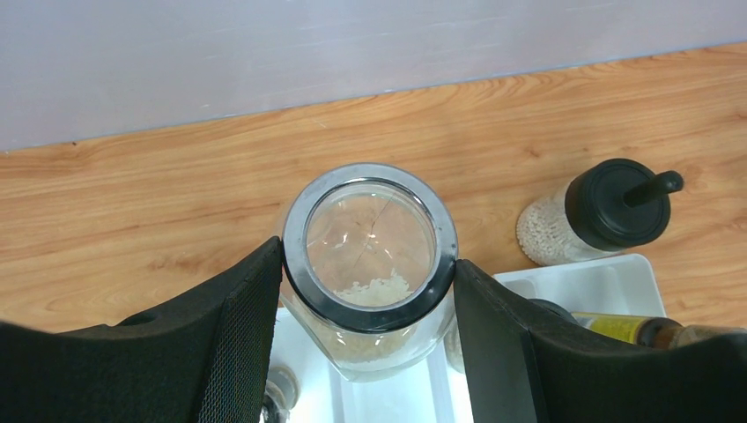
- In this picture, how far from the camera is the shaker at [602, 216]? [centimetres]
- The camera is separated from the shaker at [602, 216] by 24.8 cm.
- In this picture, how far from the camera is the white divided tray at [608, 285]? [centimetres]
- The camera is separated from the white divided tray at [608, 285] by 34.6 cm.
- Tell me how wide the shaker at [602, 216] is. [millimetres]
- For the shaker at [602, 216], the width is 59 mm.
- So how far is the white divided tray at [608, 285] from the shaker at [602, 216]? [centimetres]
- As the crow flies, the white divided tray at [608, 285] to the shaker at [602, 216] is 13.3 cm.
